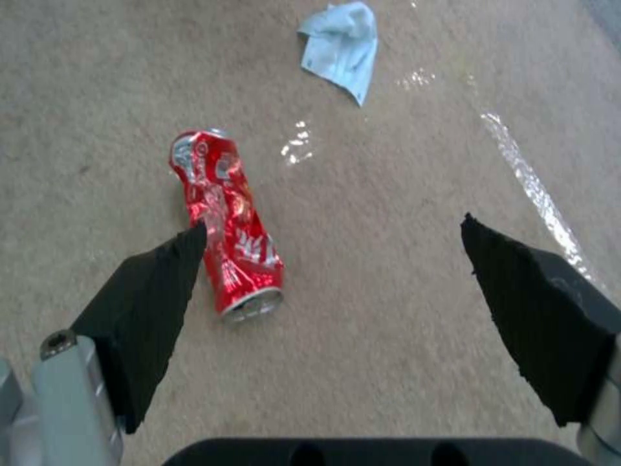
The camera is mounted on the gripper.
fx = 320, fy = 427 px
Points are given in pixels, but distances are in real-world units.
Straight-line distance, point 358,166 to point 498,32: 42.9 cm.
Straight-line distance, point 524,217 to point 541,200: 5.1 cm.
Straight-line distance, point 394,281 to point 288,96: 20.4 cm.
